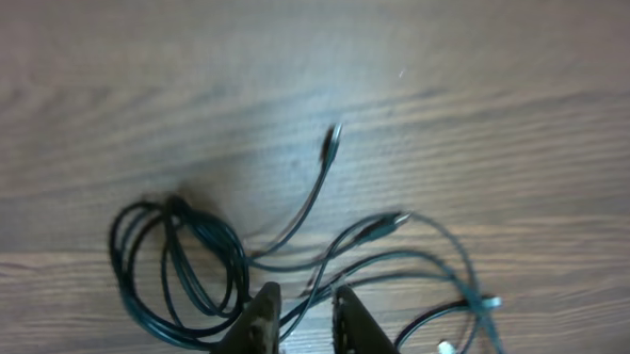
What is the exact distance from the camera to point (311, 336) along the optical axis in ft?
0.96

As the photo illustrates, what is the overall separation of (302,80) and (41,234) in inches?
9.12

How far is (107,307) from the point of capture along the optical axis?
0.27 m

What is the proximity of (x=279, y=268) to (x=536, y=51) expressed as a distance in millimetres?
303

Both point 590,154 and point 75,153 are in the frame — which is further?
point 590,154

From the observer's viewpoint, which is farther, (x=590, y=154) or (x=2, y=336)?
(x=590, y=154)

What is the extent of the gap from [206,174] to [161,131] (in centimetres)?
4.7

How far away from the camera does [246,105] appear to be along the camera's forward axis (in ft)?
0.91

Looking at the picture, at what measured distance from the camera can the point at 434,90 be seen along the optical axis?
0.30 meters

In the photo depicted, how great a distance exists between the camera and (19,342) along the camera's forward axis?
25.6 cm

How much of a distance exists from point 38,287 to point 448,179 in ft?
1.12

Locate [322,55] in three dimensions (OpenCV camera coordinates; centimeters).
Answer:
(0.6, -10.0, 28.6)

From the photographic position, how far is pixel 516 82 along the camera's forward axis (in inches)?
12.42

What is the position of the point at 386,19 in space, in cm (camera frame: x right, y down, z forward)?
(6.0, -13.3, 29.4)

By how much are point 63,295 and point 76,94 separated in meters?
0.15

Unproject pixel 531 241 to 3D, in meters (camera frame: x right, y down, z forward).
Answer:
(0.203, 0.060, 0.324)

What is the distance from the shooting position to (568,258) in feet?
1.09

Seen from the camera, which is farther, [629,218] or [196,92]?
[629,218]

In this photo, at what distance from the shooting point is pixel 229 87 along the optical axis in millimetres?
274

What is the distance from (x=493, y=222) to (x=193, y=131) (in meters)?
0.27

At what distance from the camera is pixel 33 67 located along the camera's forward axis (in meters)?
0.25
